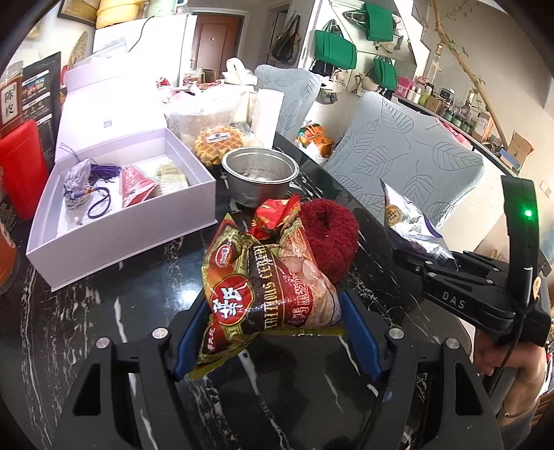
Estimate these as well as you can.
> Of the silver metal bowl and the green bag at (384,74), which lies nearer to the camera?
Looks like the silver metal bowl.
